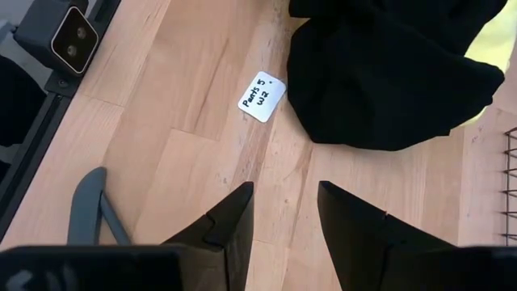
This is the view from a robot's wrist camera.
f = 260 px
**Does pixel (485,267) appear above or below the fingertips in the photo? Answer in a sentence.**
In the photo, pixel (485,267) is below the fingertips.

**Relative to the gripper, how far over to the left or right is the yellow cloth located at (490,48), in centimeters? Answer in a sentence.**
The lateral move that lines the hand up with the yellow cloth located at (490,48) is 22.8 cm to the right.

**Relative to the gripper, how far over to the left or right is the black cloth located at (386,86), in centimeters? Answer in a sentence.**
The lateral move that lines the hand up with the black cloth located at (386,86) is 9.7 cm to the right.

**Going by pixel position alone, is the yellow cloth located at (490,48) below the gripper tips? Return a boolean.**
False.

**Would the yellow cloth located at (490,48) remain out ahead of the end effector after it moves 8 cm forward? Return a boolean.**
true

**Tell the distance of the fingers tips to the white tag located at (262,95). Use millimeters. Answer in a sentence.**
Measured at the fingertips, my distance to the white tag located at (262,95) is 179 mm.

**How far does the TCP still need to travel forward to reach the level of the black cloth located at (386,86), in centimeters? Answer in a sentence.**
The approach depth from the fingertips to the black cloth located at (386,86) is about 13.1 cm.

